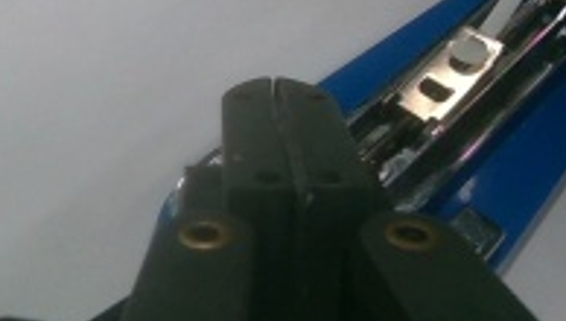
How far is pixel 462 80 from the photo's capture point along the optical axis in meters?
0.118

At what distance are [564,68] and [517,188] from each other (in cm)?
3.6

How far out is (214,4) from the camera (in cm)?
18.6

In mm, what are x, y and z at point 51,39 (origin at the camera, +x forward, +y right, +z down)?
(172, -66, -34)

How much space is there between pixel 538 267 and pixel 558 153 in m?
0.026

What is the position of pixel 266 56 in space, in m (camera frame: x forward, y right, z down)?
(0.175, -0.005, -0.029)

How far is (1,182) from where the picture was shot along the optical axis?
0.469ft

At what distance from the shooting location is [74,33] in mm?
174

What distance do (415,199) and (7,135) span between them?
10.1cm

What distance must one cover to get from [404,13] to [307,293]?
127mm

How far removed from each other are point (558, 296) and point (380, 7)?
94 millimetres

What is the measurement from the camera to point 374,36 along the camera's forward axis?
183 millimetres

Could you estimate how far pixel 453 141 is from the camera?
0.115m

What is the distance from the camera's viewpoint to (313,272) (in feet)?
0.272

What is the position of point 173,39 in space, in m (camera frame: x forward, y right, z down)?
(0.176, -0.031, -0.034)

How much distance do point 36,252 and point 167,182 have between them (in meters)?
0.033

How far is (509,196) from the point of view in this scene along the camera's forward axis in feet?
0.456

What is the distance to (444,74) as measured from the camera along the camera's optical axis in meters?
0.117
